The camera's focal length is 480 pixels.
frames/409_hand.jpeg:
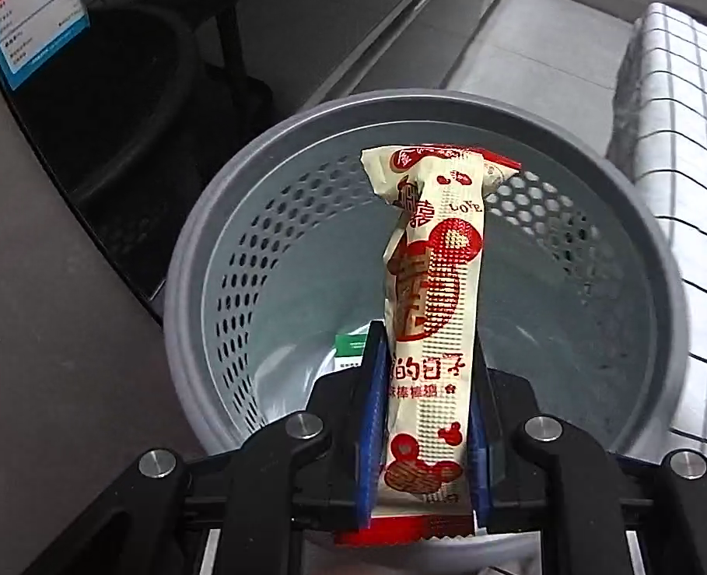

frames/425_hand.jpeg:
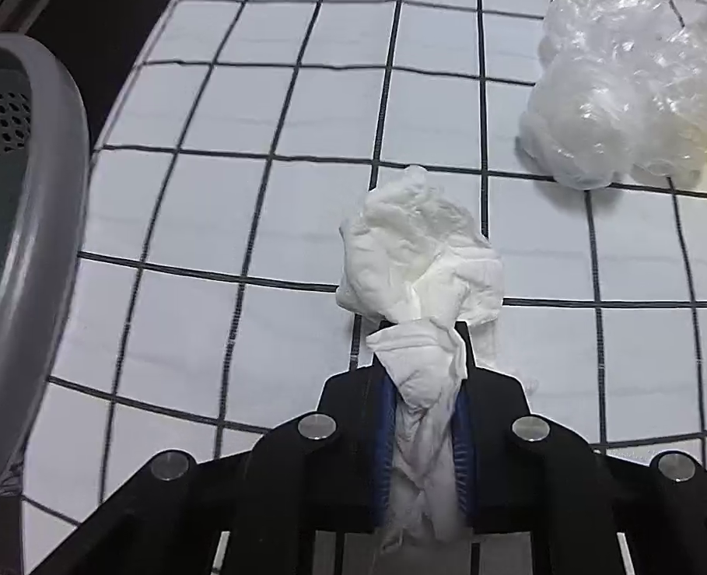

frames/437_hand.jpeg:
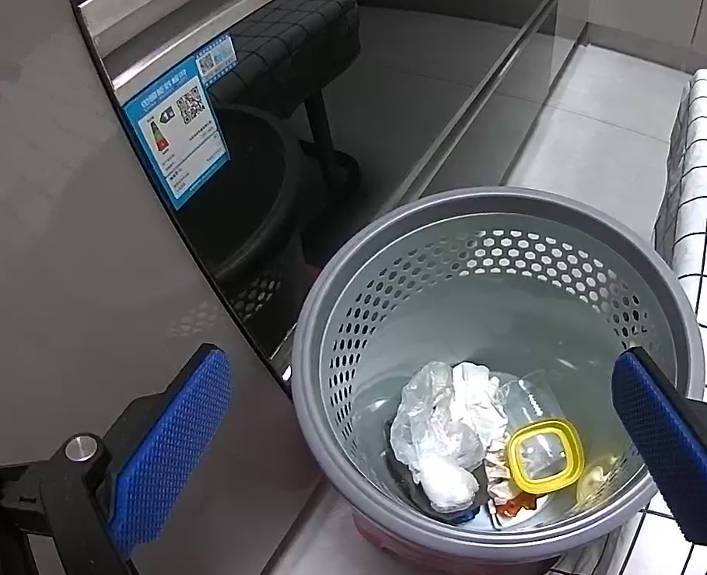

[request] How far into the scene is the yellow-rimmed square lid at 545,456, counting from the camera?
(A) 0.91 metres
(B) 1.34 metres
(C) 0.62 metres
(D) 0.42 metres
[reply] D
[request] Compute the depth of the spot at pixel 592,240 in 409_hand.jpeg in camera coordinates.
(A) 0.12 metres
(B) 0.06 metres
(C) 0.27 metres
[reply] C
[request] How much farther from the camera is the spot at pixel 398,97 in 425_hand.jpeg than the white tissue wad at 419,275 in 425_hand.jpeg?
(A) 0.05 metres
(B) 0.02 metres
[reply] A
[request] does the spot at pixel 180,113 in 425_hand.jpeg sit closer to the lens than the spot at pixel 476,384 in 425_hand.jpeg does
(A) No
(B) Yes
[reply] A
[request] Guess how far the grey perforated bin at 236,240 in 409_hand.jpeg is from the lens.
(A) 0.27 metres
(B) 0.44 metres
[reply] A
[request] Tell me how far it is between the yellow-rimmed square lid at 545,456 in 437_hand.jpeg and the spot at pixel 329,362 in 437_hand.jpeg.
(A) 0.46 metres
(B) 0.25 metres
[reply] B
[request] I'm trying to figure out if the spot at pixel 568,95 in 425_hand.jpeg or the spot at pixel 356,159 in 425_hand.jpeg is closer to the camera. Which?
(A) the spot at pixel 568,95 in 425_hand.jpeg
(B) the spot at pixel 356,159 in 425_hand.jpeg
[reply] A
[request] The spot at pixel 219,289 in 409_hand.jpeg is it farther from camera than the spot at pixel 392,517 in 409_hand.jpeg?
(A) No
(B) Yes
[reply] B
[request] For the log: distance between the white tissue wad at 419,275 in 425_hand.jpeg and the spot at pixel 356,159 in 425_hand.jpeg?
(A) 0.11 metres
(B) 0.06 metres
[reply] B
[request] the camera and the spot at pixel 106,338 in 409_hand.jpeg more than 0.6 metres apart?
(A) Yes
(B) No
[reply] B
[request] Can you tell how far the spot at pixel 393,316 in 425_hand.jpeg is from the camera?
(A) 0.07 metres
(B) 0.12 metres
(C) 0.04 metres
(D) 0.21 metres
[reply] B
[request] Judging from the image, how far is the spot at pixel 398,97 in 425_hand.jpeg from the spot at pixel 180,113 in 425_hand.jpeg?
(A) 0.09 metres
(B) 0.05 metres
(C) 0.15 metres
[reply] A
